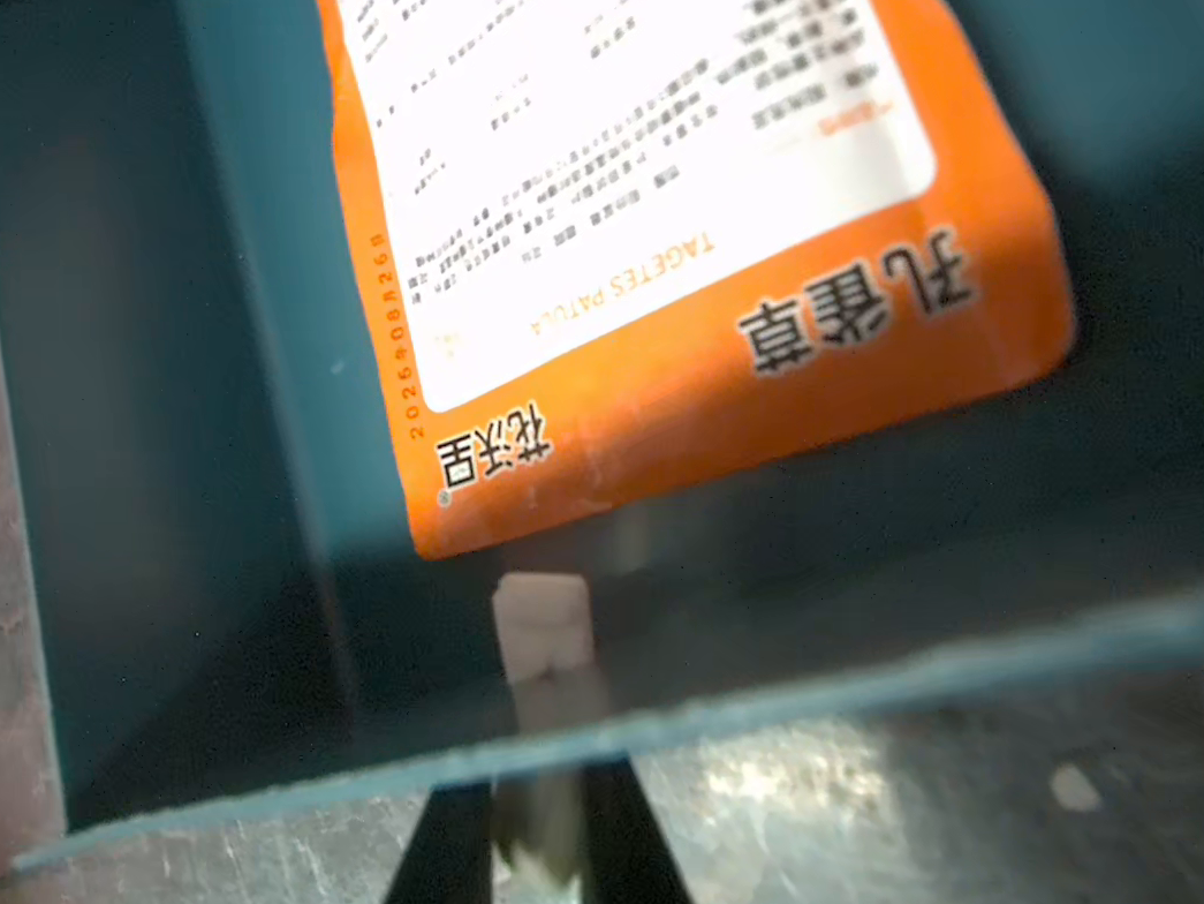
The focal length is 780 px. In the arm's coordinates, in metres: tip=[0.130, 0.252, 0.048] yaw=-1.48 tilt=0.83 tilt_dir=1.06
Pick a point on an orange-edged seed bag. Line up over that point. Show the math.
Orange-edged seed bag: at (628, 97)
Spot straight below the gripper: (689, 691)
Gap right in the image ~ -0.004 m
Gap up in the image ~ 0.086 m
Image right, in the arm's axes = (cos(yaw), sin(yaw)) = (cos(-1.48), sin(-1.48)) = (0.091, -0.996)
Image up, in the arm's axes = (-sin(yaw), cos(yaw)) = (0.996, 0.091)
Move = gap right * image right + gap up * image up = -0.004 * (0.091, -0.996) + 0.086 * (0.996, 0.091) = (0.085, 0.012) m
Goal = tip + move = (0.130, 0.252) + (0.085, 0.012) = (0.215, 0.264) m
Distance to move = sqrt(0.085**2 + 0.012**2) = 0.086 m
Lined up before moving (within 0.02 m)? 0.086 >= 0.02, so no
